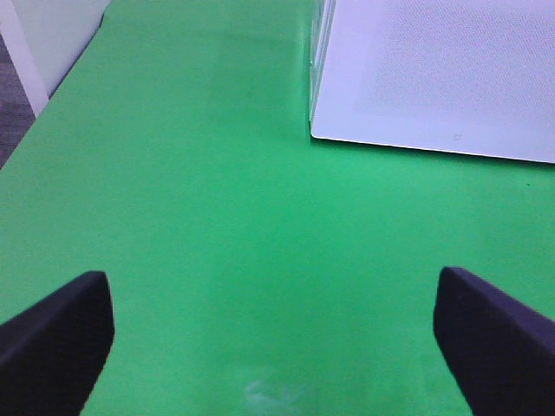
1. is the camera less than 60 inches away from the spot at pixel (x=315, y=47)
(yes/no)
Yes.
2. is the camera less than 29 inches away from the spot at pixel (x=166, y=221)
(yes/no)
Yes.
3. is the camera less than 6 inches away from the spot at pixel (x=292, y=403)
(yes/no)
No.
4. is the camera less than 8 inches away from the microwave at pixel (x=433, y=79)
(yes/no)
No.
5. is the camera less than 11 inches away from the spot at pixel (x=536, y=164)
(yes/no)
No.
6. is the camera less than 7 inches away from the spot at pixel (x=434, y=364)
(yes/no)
No.
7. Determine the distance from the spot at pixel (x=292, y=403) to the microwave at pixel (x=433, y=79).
13.9 inches.
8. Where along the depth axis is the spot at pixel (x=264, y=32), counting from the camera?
29.5 inches.
